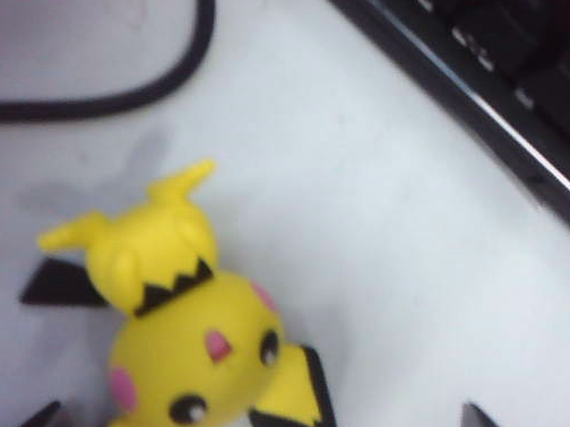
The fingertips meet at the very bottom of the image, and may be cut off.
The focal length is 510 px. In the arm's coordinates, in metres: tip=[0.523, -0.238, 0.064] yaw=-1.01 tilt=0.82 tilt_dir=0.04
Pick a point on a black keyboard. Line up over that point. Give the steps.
Black keyboard: pixel (532, 32)
Where the gripper would land: (260, 410)
Offset right in the picture: about 0.066 m
Offset up in the picture: about 0.090 m
Picture right, in the arm's axes = (cos(yaw), sin(yaw)) = (cos(-1.01), sin(-1.01)) = (0.532, -0.847)
Picture up, in the arm's axes = (-sin(yaw), cos(yaw)) = (0.847, 0.532)
Move = offset right * picture right + offset up * picture up = 0.066 * (0.532, -0.847) + 0.090 * (0.847, 0.532) = (0.111, -0.008) m
Target = tip + move = (0.523, -0.238) + (0.111, -0.008) = (0.634, -0.246) m
Distance to move = sqrt(0.111^2 + (-0.008)^2) = 0.111 m
Lined up before moving (within 0.02 m)? 0.111 >= 0.02, so no
